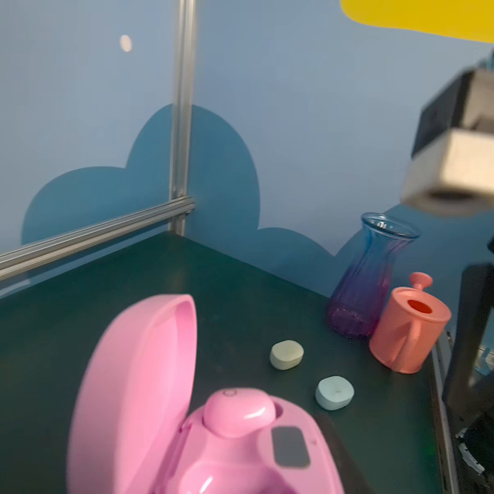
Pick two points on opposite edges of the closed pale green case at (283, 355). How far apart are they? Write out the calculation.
True span ≈ 6.4 cm
Endpoints: (269, 361), (303, 348)
Span in the image = √((303 − 269)² + (361 − 348)²) = 36 px
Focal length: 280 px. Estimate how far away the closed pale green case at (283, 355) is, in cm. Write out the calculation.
Distance from the camera = focal length × true span ÷ span in the image = 280 × 6.4 ÷ 36 = 49.8 cm
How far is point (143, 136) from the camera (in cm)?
63.9
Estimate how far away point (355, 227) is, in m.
0.64
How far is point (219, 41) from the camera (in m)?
0.61
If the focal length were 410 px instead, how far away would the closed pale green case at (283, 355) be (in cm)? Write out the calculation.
Distance from the camera = focal length × true span ÷ span in the image = 410 × 6.4 ÷ 36 = 72.9 cm
